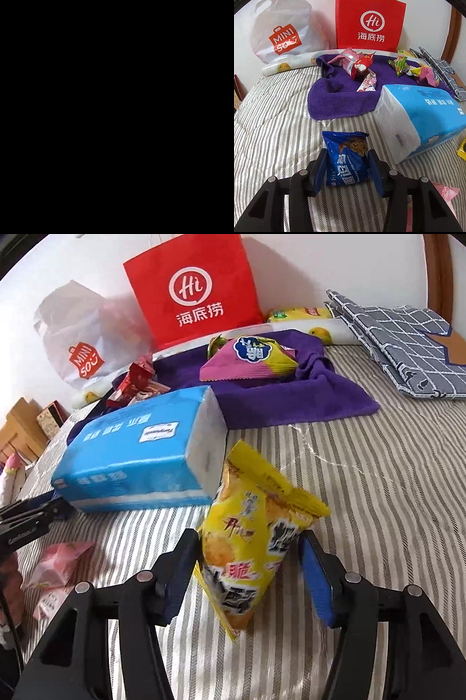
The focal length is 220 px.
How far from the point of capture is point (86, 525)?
180mm

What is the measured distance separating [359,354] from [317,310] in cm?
17.0

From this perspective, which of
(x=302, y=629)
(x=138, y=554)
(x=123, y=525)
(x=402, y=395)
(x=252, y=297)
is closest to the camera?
(x=302, y=629)

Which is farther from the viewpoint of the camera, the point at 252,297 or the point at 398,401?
the point at 252,297

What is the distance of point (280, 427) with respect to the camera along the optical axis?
199 mm

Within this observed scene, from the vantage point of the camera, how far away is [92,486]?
148 mm

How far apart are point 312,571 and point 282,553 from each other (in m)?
0.020

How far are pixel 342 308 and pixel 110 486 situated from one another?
15.92 inches

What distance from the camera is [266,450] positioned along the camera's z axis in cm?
18.4

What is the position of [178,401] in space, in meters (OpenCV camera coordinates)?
(-0.041, -0.049, 0.157)

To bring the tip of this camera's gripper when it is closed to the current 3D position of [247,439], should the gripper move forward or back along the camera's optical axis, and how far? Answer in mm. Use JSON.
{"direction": "forward", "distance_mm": 73}

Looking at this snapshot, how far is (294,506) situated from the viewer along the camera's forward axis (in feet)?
0.351

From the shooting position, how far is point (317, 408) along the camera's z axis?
18.4 cm

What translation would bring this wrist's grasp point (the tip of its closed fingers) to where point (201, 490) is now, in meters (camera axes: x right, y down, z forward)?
(-0.030, -0.028, 0.014)

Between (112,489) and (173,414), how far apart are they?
0.073 metres

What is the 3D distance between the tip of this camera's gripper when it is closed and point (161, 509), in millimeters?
80

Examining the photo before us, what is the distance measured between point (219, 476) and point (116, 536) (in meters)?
0.102

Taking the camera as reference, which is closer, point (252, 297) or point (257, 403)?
point (257, 403)

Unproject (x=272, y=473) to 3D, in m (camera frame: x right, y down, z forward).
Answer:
(0.018, 0.003, 0.099)

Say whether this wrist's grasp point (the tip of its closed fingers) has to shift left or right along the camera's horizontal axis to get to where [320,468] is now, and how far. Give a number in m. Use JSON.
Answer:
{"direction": "right", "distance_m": 0.055}

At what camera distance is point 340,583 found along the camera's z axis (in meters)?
0.067

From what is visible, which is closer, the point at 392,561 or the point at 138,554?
the point at 392,561

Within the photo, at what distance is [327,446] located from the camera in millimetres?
170

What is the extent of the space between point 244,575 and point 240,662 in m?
0.055

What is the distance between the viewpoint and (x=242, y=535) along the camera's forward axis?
94 mm

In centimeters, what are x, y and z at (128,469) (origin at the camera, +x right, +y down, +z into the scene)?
(-6.7, 0.1, 13.0)

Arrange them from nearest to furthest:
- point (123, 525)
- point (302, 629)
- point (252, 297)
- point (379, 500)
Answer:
point (302, 629)
point (379, 500)
point (123, 525)
point (252, 297)
